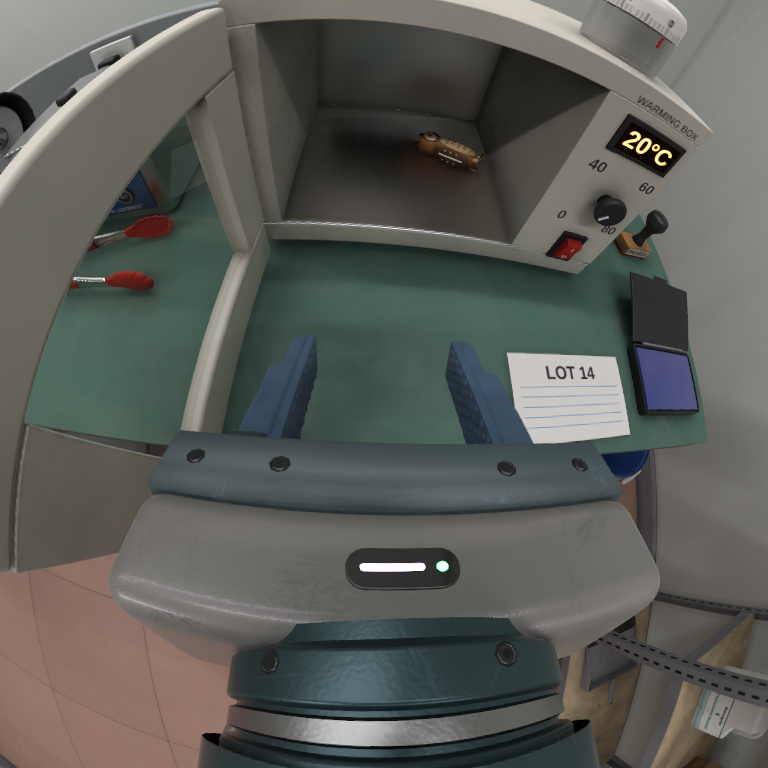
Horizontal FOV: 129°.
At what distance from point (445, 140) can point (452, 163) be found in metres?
0.025

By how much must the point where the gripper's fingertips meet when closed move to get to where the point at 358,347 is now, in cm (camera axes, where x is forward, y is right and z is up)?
(9.0, -1.8, 1.4)

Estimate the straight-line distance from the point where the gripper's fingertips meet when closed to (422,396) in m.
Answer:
0.092

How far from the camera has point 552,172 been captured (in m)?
0.189

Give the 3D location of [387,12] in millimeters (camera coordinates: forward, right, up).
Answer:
(91, 2, 173)

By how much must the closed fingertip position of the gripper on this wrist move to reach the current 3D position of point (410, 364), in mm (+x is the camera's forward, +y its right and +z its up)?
(91, 20, 1)

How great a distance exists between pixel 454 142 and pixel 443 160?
0.074 feet

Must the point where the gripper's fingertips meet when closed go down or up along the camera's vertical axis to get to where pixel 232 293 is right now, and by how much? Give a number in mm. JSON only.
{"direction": "up", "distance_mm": 45}

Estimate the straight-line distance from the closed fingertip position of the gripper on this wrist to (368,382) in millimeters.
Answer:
84

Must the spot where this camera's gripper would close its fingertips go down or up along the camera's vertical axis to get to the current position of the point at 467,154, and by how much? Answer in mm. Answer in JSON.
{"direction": "up", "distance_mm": 208}

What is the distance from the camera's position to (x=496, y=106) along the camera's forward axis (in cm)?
26.1

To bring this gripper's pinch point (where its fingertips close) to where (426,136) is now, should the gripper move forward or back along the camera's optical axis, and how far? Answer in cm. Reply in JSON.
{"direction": "forward", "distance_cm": 10.6}

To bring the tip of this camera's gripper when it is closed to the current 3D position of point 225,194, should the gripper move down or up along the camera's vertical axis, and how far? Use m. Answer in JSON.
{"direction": "up", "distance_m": 0.093}

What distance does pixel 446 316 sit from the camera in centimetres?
27.0

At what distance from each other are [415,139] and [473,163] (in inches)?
2.43

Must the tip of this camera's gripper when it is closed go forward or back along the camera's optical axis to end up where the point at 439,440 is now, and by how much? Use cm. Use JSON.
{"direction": "forward", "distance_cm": 7.6}

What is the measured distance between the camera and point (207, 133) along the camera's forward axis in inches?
4.56

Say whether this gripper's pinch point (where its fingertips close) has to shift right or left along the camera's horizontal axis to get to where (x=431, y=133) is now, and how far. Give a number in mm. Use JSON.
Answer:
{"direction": "right", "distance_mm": 47}

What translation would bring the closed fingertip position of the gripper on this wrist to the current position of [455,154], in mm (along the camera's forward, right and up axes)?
(109, 69, 207)

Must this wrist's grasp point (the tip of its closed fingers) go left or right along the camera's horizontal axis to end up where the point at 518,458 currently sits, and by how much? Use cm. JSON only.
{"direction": "right", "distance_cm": 3.2}
